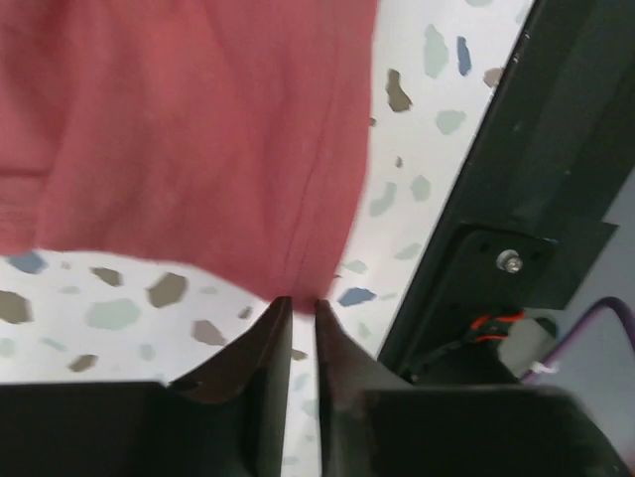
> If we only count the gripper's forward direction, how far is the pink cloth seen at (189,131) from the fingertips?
52 millimeters from the fingertips.
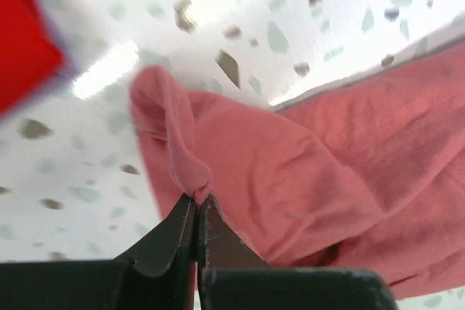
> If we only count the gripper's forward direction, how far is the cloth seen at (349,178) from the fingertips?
56 millimeters from the fingertips.
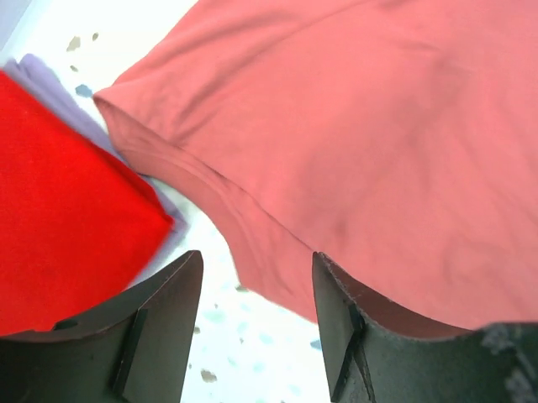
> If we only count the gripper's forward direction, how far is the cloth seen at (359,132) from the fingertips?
152 millimeters from the fingertips.
